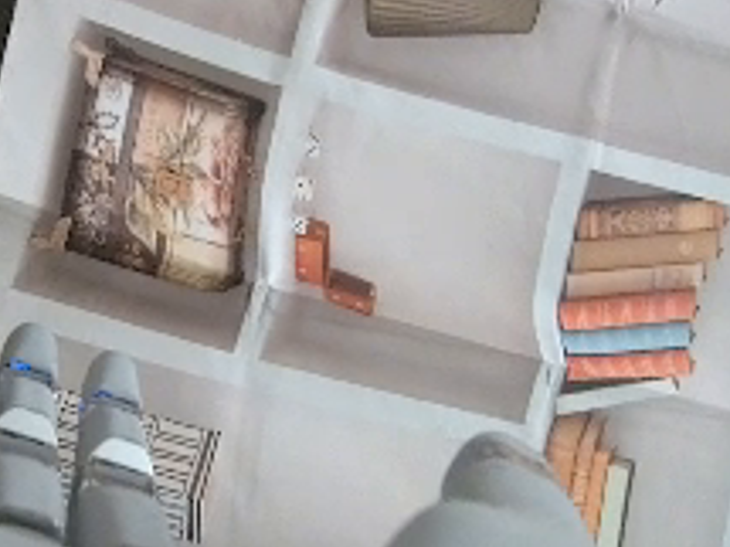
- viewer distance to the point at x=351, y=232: 521 millimetres
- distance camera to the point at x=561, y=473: 548 millimetres
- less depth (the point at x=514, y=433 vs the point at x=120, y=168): The point at x=120, y=168
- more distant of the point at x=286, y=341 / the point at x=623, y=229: The point at x=623, y=229
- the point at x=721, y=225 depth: 627 millimetres
